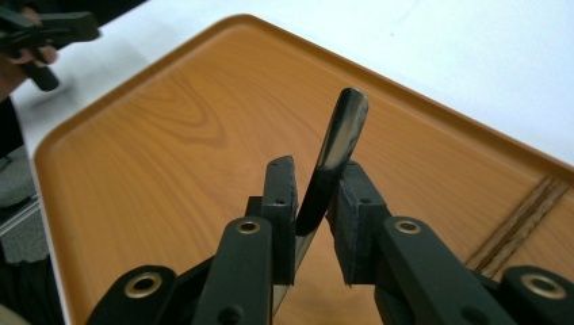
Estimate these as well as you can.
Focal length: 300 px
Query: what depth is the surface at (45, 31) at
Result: roughly 9.8 in
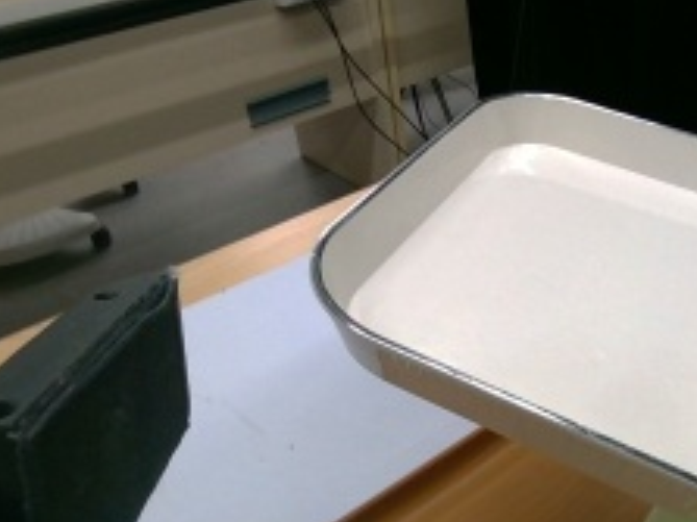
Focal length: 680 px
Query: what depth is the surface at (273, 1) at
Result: roughly 55.4 in
